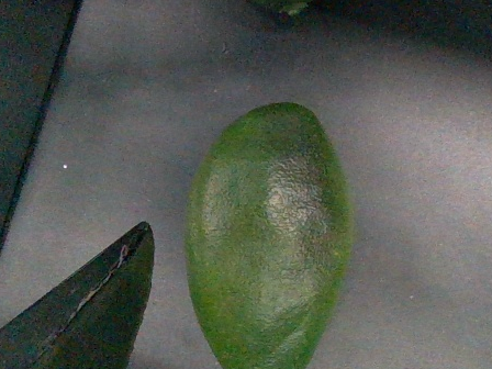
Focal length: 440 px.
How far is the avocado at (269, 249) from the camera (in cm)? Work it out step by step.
Real size ≈ 5.2 cm
Edges: (185, 249), (350, 249)
Size in pixels = 350 - 185 = 165 px
Distance = focal length * real size / size in pixels = 440 * 5.2 / 165 = 13.9 cm
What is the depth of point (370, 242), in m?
0.178
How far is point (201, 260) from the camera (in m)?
0.131
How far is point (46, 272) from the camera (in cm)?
19.2
